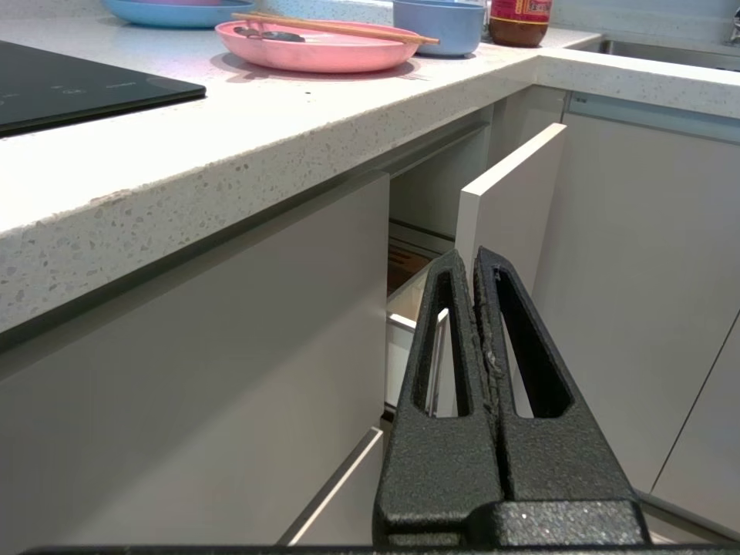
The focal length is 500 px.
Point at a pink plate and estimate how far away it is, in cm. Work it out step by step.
Pixel: (332, 52)
Endpoints: (221, 38), (399, 64)
Span in the image = √((399 − 221)² + (64 − 38)²) = 180 px
Actual span ≈ 15.8 cm
Distance = focal length × actual span / span in the image = 500 × 15.8 / 180 = 43.9 cm
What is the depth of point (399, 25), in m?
0.598
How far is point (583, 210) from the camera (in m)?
0.760
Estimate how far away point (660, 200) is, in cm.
70.1
